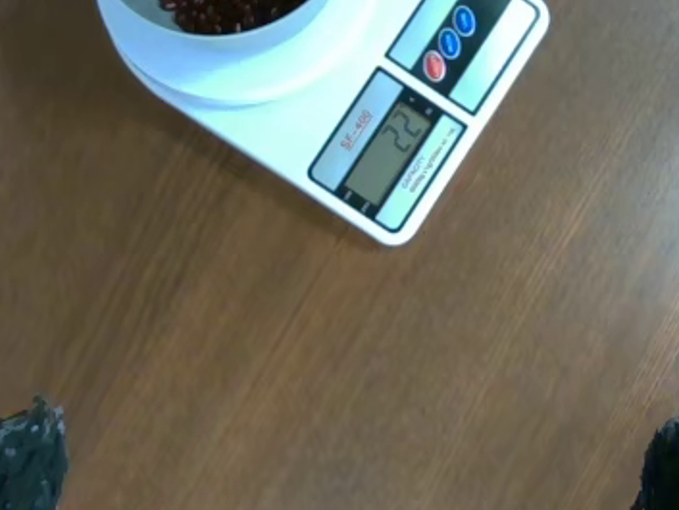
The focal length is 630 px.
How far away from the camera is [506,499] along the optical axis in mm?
317

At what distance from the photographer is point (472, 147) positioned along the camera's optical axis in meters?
0.33

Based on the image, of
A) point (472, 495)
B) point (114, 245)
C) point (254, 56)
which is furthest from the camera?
point (114, 245)

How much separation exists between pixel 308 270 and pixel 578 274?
5.57 inches

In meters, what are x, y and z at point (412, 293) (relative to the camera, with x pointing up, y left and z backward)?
(-0.020, -0.039, -0.329)

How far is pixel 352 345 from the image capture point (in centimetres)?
32.9

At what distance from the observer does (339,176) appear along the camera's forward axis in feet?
1.04

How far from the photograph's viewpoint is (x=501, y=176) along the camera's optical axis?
330 mm

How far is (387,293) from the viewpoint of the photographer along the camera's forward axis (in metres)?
0.33

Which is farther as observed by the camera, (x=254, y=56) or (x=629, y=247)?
(x=629, y=247)

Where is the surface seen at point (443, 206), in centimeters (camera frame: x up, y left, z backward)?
(2.6, -5.6, -33.1)

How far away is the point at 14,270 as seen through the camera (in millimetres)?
347

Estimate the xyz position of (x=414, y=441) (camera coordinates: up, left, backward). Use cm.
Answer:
(-9.6, -3.9, -32.3)

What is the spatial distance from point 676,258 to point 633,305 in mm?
33

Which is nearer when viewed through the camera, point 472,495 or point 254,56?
point 254,56

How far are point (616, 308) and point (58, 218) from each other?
303mm

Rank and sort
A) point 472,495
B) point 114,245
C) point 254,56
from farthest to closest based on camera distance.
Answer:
point 114,245 → point 472,495 → point 254,56

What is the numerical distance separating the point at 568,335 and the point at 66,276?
0.27m

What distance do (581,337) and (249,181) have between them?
7.64 inches

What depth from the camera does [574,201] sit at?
1.069 feet

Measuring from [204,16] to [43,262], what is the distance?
16.0cm

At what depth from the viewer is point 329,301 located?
1.089ft
